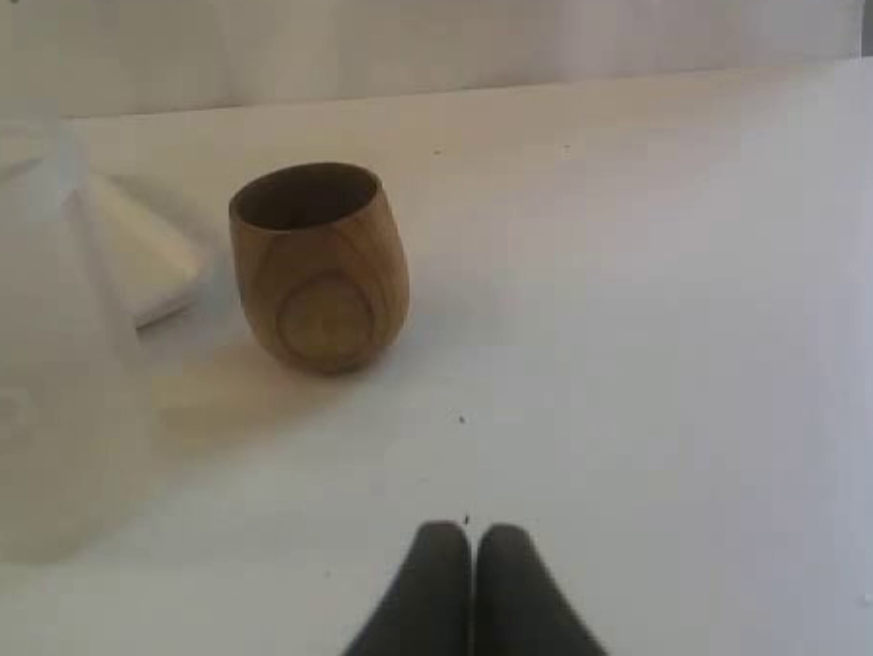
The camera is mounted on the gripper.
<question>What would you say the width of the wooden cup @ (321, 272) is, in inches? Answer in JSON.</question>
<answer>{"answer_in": 3.1}</answer>
